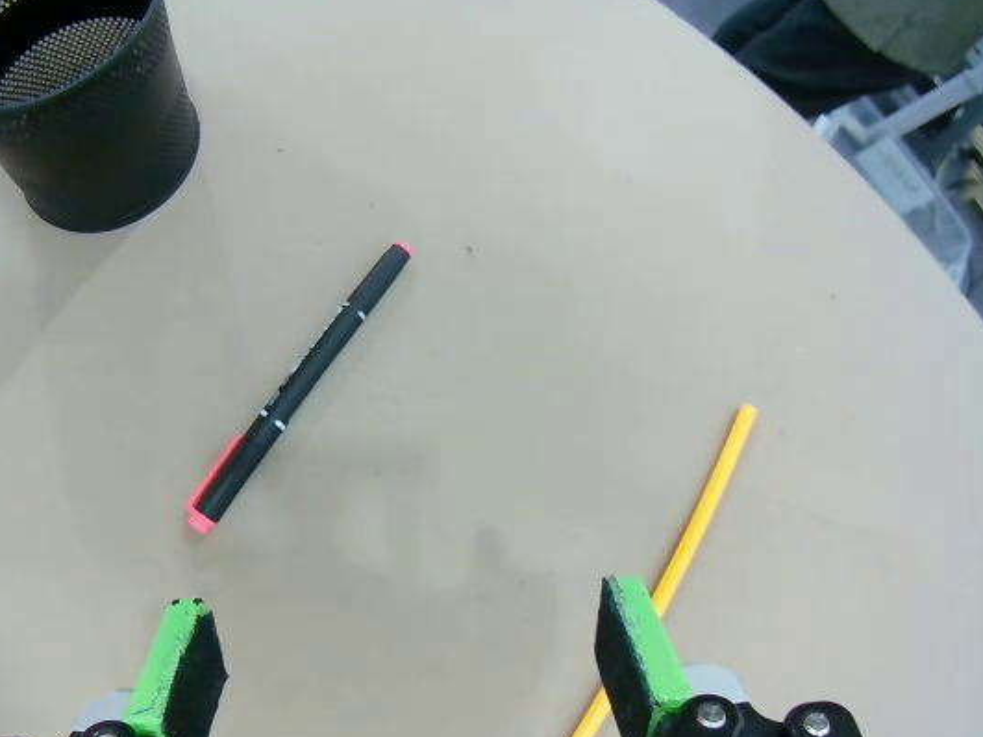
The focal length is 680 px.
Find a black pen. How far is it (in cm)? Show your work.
Position in the image: (300, 386)
Endpoints: (192, 527), (399, 244)
Apparent span = √((399 − 192)² + (527 − 244)²) = 351 px
Actual span ≈ 13.0 cm
Distance from the camera = focal length × actual span ÷ apparent span = 680 × 13.0 ÷ 351 = 25.2 cm
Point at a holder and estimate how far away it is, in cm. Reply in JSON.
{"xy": [65, 102], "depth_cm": 15.8}
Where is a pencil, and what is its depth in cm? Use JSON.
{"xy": [691, 526], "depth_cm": 26.0}
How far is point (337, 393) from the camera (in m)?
0.250
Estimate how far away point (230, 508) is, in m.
0.241
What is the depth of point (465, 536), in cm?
25.1
